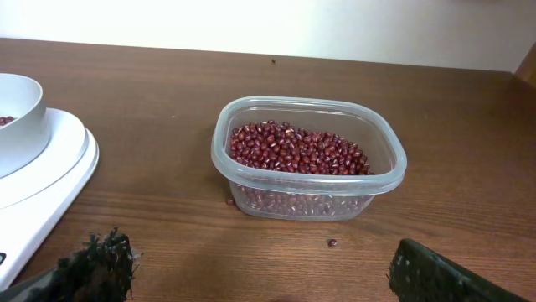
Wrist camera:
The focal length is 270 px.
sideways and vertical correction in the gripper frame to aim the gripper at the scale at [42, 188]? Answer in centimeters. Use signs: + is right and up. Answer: [-18.9, -5.2]
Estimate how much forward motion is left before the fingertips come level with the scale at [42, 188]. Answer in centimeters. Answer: 12.0
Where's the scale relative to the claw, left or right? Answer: left
